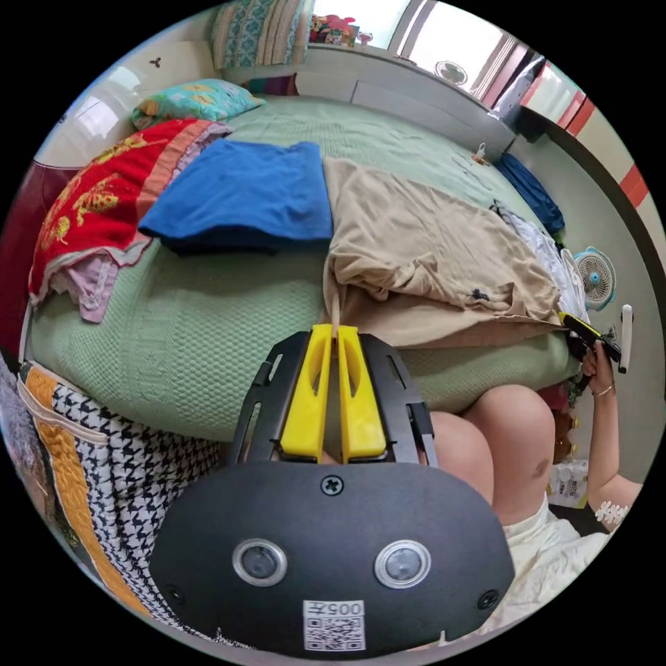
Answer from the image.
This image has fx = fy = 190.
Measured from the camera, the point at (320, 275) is 31.6 centimetres away.
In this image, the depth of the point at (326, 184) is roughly 31.3 centimetres.
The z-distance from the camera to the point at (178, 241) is 22.4 centimetres.
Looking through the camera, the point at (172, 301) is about 25.0 centimetres away.
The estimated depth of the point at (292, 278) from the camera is 31.0 centimetres.
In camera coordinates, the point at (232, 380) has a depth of 25.2 centimetres.
